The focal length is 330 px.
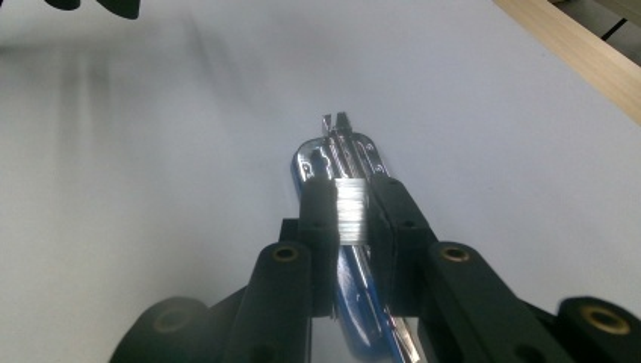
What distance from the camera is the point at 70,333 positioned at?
0.165 m

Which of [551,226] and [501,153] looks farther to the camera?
[501,153]

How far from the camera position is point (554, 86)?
0.274m

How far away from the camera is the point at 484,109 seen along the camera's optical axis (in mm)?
259

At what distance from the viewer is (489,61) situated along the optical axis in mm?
294

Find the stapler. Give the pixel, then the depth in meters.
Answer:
(333,162), 0.193 meters

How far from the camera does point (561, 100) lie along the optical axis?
0.265 meters

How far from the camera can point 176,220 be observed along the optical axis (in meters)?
0.201

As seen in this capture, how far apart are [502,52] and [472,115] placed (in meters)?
0.097

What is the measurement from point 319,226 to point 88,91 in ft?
0.927

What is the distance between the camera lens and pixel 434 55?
0.980 ft

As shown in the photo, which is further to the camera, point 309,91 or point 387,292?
point 309,91

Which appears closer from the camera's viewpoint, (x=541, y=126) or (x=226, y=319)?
(x=226, y=319)

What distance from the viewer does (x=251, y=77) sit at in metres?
0.278

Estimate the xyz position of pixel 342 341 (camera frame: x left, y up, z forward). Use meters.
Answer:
(-0.011, -0.080, 0.164)

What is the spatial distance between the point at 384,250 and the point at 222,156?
6.92 inches

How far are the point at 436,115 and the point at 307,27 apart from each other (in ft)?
0.520

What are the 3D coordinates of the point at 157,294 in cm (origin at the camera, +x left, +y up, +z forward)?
(8.7, -6.1, 17.6)
